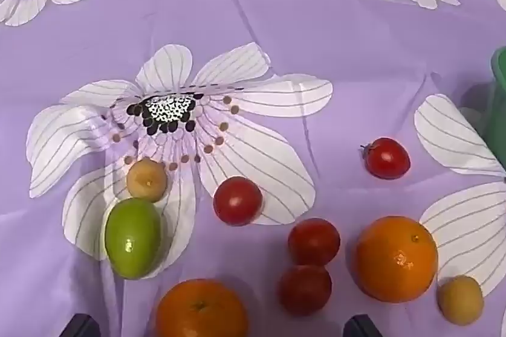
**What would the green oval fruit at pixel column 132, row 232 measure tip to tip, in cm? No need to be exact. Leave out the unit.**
4

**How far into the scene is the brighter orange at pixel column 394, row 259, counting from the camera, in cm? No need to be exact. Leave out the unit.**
17

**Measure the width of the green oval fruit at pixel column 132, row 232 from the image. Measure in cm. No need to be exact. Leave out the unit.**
3

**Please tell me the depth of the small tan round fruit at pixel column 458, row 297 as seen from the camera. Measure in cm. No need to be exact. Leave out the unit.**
17

